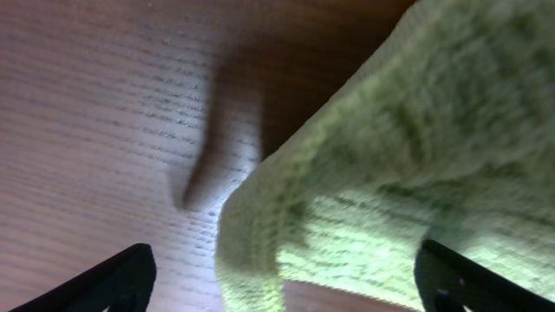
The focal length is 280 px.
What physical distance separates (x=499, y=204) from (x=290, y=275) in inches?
3.06

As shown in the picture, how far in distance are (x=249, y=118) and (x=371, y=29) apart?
4.4 centimetres

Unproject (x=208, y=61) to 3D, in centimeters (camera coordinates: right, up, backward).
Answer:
(-2.2, 2.9, -8.5)

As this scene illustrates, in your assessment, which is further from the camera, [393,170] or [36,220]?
[36,220]

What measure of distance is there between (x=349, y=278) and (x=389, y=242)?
23mm

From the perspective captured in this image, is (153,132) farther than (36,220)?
No

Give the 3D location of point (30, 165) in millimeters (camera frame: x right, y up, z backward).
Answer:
(-96, -3, -107)

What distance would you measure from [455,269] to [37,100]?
0.460 feet

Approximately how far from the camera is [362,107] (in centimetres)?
8.1

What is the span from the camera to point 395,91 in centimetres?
7.9

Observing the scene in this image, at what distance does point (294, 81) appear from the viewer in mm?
85

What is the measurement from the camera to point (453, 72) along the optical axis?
0.08 m

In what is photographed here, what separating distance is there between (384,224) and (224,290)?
0.07 meters

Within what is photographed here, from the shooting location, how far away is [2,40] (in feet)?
0.29

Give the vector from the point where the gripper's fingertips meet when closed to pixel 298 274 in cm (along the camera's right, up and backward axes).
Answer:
(0.8, -1.3, -1.7)

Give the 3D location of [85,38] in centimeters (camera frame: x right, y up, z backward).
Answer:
(-6.0, 3.6, -8.5)

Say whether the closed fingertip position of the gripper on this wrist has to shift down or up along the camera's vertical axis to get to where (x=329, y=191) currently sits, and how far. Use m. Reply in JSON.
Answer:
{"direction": "up", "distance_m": 0.022}

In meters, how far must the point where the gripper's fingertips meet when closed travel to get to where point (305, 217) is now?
0.02

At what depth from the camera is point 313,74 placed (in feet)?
0.28

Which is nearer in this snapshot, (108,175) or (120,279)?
(120,279)

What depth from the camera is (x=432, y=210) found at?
0.10 m

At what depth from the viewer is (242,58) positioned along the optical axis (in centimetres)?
8.4

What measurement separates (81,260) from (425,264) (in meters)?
0.14

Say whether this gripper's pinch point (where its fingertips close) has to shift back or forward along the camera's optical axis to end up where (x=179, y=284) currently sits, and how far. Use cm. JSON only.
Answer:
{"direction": "forward", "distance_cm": 3.3}

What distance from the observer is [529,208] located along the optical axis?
9.1cm
